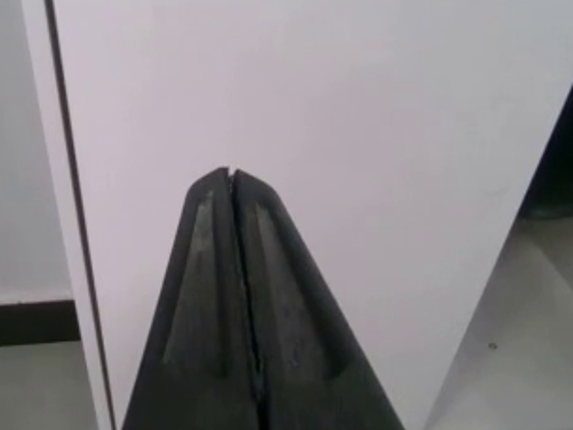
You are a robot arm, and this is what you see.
[request] Relative to the camera, is the surface at (562, 297) nearer than the surface at (276, 66)? True or false?
[reply] False
[request] Please give distance of the surface at (366, 104) from the surface at (540, 146).
[reply] Roughly 10.1 cm
[request] Of the two, the surface at (366, 104) and the surface at (372, 332), which one is farther back?
[reply] The surface at (372, 332)
[request] What is the distance between the camera and the surface at (540, 146)?
[reply] Roughly 34.1 cm
[request] Is it the surface at (68, 61) or the surface at (494, 359) that's closer to the camera?
[reply] The surface at (68, 61)
[request] Estimate the distance that separates the surface at (68, 61) and the surface at (372, 332).
[reply] Roughly 26.1 cm
[request] How far are the surface at (562, 297) and the surface at (276, 66) from each other?
[reply] Roughly 52.7 cm
